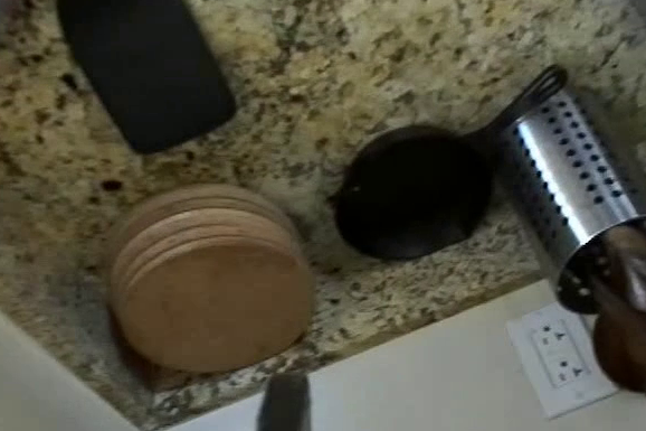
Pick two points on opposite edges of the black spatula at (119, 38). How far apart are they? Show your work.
True span ≈ 9.4 cm
Endpoints: (76, 62), (184, 4)
Apparent span = √((184 − 76)² + (62 − 4)²) = 123 px
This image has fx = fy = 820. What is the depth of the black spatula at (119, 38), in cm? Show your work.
Distance = focal length × true span / apparent span = 820 × 9.4 / 123 = 62.7 cm
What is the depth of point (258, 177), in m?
0.750
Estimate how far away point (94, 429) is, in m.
0.746
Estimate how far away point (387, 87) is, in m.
0.711
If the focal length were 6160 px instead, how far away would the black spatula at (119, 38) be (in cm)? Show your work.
Distance = focal length × true span / apparent span = 6160 × 9.4 / 123 = 470.8 cm
